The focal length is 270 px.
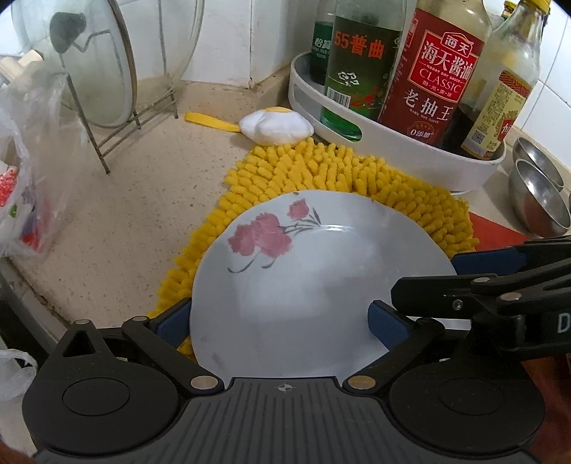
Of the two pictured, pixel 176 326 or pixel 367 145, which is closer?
pixel 176 326

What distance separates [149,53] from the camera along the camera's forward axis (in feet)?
0.691

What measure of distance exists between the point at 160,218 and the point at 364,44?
0.737 feet

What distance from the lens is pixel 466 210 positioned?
0.674 feet

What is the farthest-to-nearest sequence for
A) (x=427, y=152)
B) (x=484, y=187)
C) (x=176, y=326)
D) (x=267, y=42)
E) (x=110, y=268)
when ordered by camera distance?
1. (x=484, y=187)
2. (x=267, y=42)
3. (x=427, y=152)
4. (x=110, y=268)
5. (x=176, y=326)

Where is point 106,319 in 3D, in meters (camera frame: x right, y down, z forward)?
(-0.125, 0.056, 0.150)

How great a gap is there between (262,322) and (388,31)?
0.775 feet

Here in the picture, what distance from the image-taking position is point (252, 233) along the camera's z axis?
16.6 cm

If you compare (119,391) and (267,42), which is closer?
(119,391)

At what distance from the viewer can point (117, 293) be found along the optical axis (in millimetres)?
163

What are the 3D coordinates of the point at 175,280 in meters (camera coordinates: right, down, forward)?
(-0.068, 0.025, 0.157)

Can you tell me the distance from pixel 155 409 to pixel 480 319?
9.8 centimetres

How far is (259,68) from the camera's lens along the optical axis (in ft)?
0.846

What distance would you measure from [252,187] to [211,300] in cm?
10.0

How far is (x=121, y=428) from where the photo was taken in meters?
0.037

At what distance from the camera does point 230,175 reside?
0.700ft

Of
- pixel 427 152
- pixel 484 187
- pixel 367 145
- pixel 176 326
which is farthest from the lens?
pixel 484 187

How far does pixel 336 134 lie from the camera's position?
0.234 m

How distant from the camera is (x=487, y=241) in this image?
0.694 ft

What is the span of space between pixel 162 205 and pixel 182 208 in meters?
0.020

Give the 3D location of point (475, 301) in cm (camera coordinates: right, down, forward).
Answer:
(7.0, 2.2, 7.6)

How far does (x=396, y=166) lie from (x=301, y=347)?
6.95 inches

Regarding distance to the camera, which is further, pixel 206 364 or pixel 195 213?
pixel 195 213
